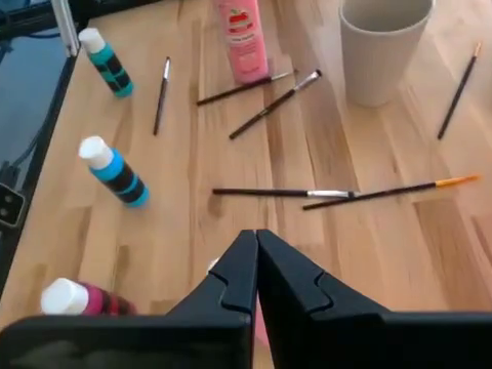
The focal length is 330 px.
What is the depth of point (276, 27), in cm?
50.4
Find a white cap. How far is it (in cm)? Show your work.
Position in the image: (64, 300)
Edge pixels: (42, 296), (87, 296)
Size in the image = 87 − 42 = 45 px
Physical size ≈ 3.2 cm
Depth = focal length × physical size ÷ size in the image = 330 × 3.2 ÷ 45 = 23.5 cm
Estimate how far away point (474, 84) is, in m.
0.375
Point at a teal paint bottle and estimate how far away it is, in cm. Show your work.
Position in the image: (103, 56)
Edge pixels: (86, 29), (127, 95)
Size in the image = √((127 − 86)² + (95 − 29)²) = 78 px
Physical size ≈ 10.1 cm
Depth = focal length × physical size ÷ size in the image = 330 × 10.1 ÷ 78 = 42.7 cm
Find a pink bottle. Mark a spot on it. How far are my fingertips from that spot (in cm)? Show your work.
Where the fingertips would meet: pixel (261, 241), depth ≈ 10.9 cm
Pink bottle: pixel (248, 40), depth ≈ 39.6 cm
Forward = object depth − fingertip depth = 39.6 − 10.9 = 28.7 cm
Right of the fingertips ≈ 1.2 cm
Down from the fingertips ≈ -19.1 cm
Total distance = √(forward² + right² + down²) = √(28.7² + 1.2² + (-19.1)²) = 34.5 cm
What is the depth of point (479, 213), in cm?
30.4
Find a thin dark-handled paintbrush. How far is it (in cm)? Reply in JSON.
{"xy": [449, 182], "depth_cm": 32.3}
